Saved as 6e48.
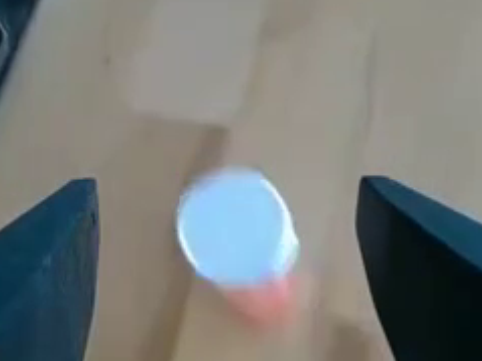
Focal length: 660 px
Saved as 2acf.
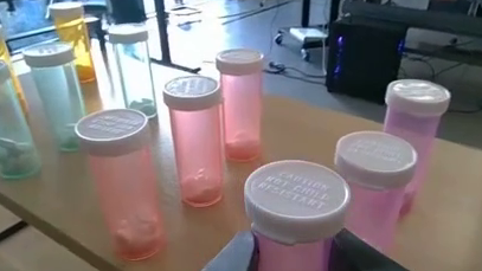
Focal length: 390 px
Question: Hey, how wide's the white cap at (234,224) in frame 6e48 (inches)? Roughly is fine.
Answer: 1 inch

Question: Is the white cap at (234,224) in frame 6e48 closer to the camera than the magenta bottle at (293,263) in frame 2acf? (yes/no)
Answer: No

